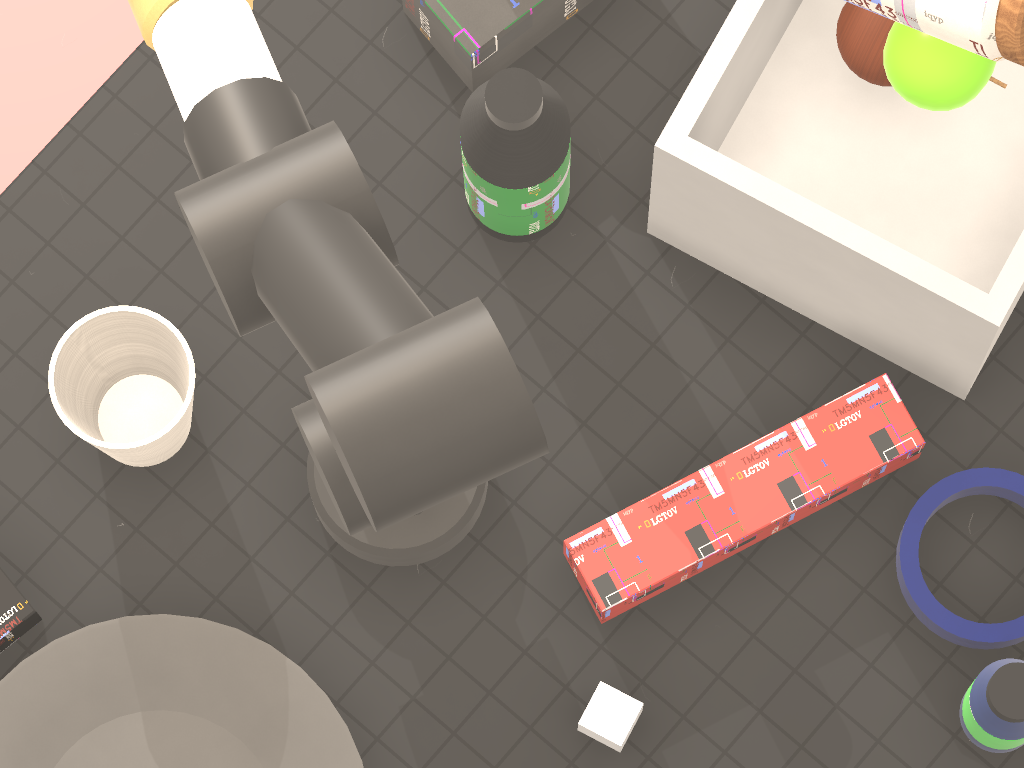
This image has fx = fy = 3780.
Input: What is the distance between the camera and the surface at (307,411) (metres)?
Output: about 1.96 m
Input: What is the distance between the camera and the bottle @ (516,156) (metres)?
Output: about 1.98 m
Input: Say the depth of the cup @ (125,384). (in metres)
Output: about 2.10 m
